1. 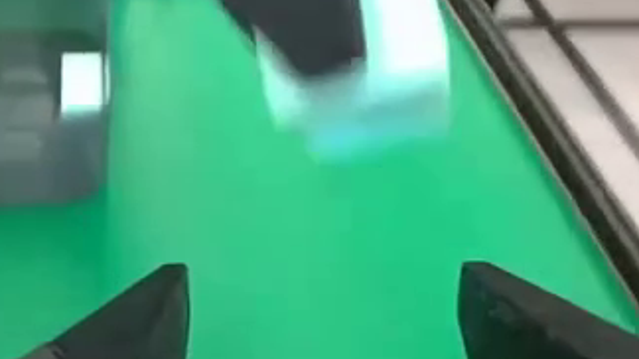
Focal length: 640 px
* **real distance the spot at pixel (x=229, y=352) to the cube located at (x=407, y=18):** 28.6 cm.
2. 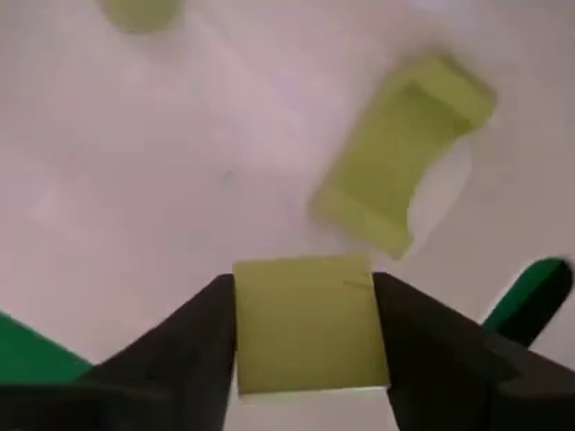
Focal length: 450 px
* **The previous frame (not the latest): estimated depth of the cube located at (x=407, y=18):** 10.2 cm.
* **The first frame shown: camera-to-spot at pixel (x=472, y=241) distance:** 44.3 cm.
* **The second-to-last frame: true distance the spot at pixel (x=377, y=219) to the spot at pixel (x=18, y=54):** 29.8 cm.
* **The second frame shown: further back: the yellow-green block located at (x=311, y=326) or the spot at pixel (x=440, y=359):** The yellow-green block located at (x=311, y=326).
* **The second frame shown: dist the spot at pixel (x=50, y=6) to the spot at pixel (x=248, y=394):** 14.3 cm.
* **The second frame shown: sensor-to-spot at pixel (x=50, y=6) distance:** 14.7 cm.
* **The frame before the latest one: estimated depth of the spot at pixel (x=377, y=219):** 43.9 cm.
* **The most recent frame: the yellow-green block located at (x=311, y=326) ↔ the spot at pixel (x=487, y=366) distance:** 3.8 cm.
